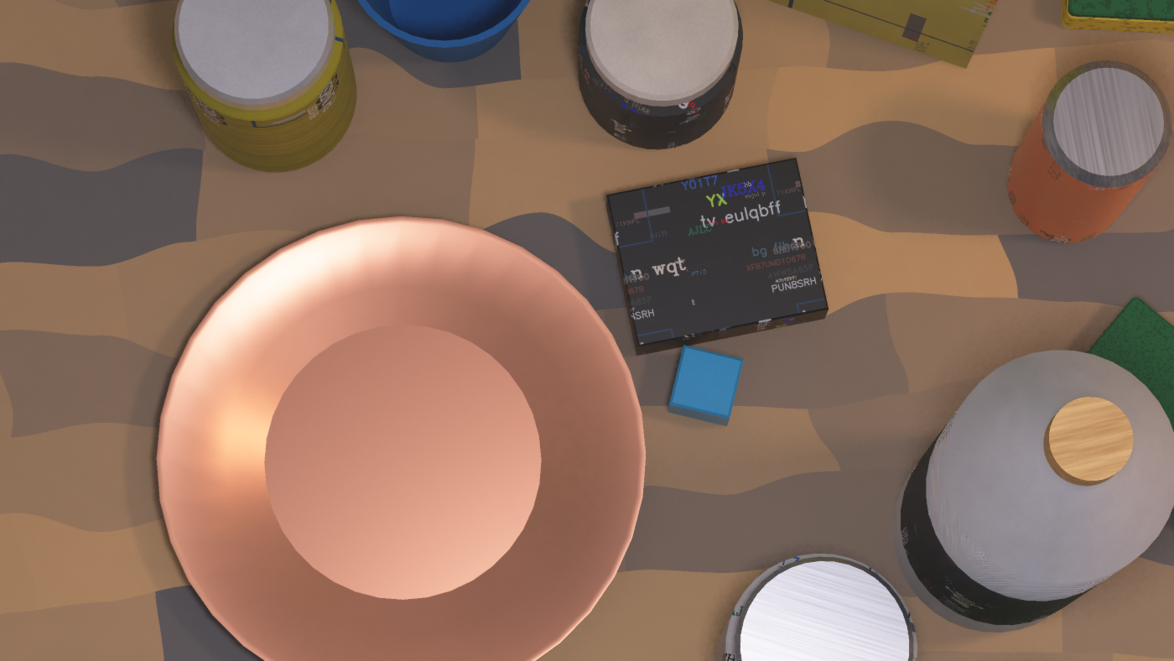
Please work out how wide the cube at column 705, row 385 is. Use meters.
Approx. 0.03m.
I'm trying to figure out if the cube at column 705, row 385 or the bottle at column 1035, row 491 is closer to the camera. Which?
The bottle.
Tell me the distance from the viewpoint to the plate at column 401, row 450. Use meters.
Approx. 1.67m.
